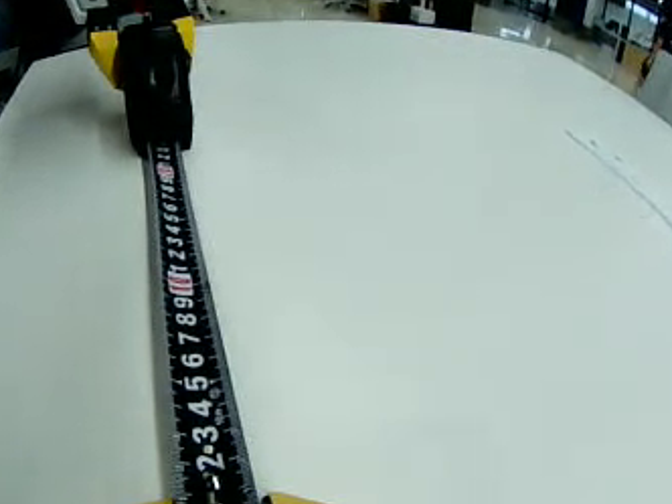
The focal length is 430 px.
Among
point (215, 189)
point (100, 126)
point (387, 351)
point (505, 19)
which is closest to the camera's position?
point (387, 351)

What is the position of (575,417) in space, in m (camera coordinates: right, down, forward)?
(0.112, 0.067, 0.160)

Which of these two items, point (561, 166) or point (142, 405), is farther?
point (561, 166)

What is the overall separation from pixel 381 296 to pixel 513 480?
99 millimetres

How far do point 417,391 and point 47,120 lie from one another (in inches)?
14.49

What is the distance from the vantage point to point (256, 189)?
0.247 m

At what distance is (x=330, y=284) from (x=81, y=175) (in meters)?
0.182

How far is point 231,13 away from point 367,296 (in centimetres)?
451.8

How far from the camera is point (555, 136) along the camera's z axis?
0.406 metres

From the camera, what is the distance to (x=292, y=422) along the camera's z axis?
142 mm

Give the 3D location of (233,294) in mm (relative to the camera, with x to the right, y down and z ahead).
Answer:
(-45, 19, 183)

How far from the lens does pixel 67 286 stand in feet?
0.562

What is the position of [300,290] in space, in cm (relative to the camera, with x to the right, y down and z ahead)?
(-1.6, 1.7, 19.1)

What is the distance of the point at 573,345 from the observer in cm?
19.1

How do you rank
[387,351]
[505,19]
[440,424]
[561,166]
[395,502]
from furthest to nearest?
[505,19], [561,166], [387,351], [440,424], [395,502]

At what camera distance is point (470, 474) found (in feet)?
0.447

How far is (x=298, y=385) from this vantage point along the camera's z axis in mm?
154

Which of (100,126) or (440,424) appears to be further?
(100,126)

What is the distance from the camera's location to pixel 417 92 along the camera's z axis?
1.377 feet

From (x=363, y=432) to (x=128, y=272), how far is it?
0.128 m

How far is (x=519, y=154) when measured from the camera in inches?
13.53

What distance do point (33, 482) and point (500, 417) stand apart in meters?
0.178
